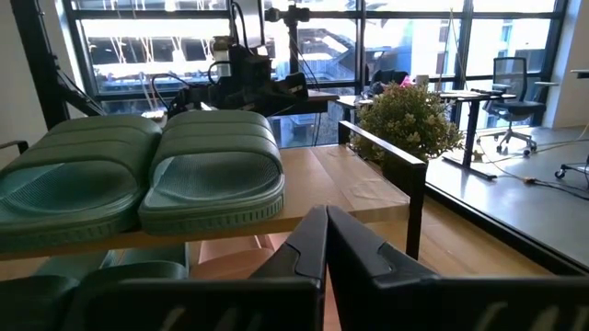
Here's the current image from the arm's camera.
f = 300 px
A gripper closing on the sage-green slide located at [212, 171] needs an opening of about 9.9 centimetres.
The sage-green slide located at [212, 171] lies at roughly 26.6 centimetres from the camera.
